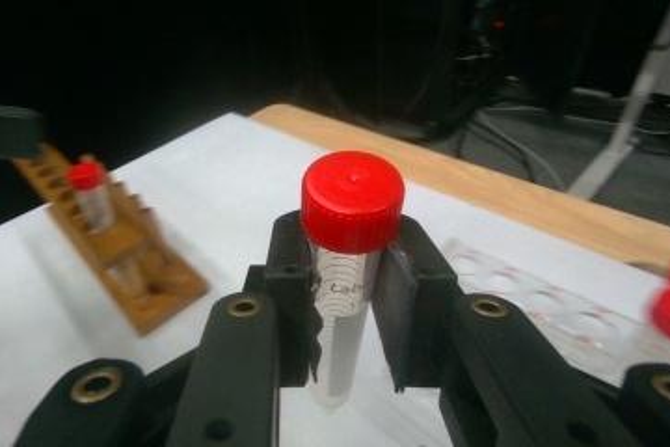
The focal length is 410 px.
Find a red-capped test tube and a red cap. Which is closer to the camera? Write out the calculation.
Red-capped test tube: at (84, 172), depth: about 27.2 cm
Red cap: at (354, 185), depth: about 7.0 cm
Comparison: 7.0 < 27.2
Closer: red cap
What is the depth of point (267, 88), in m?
1.558
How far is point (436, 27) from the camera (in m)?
1.346
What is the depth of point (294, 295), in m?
0.068
